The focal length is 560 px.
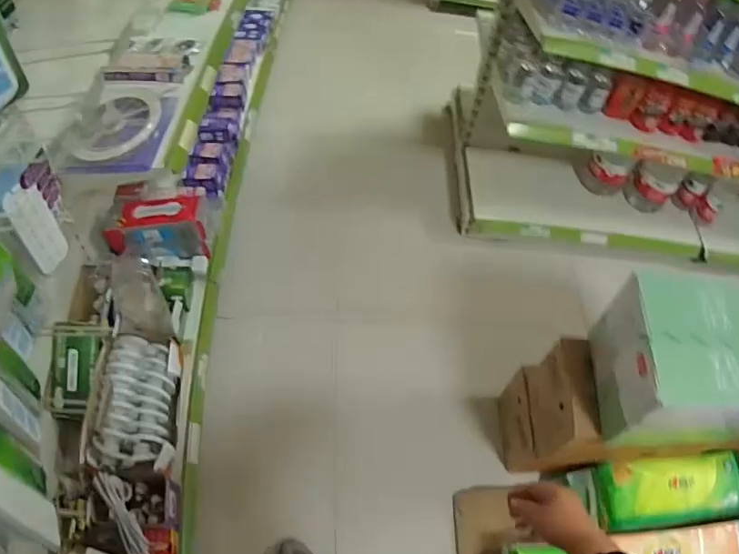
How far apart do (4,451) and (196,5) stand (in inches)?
54.86

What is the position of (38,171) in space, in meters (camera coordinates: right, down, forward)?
(-0.646, -0.225, 0.938)

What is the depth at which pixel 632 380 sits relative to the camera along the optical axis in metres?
0.923

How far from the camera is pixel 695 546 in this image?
45.88 inches

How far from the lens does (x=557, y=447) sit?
1.094m

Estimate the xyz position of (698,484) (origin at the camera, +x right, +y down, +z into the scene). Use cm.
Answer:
(82.7, 50.7, 116.1)

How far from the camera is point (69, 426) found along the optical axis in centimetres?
128.7

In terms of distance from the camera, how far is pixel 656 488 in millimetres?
1152

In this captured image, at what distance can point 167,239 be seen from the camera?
1.477 metres

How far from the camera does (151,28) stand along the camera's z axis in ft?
4.862

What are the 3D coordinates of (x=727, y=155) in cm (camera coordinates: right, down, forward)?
(102.4, -39.9, 137.4)

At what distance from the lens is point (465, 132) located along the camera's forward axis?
190.2 centimetres

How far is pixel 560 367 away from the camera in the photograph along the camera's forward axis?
1116 millimetres
